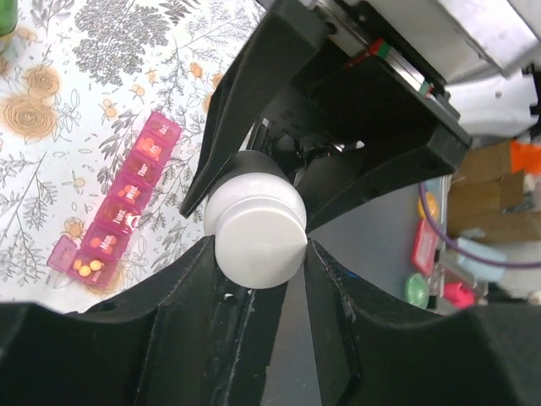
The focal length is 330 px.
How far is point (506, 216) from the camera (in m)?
1.787
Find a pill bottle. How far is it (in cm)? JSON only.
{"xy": [256, 211], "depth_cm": 13.1}
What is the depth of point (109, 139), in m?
0.365
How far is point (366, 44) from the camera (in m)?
0.126
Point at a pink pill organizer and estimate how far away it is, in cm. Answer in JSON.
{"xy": [90, 262], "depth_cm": 32.3}
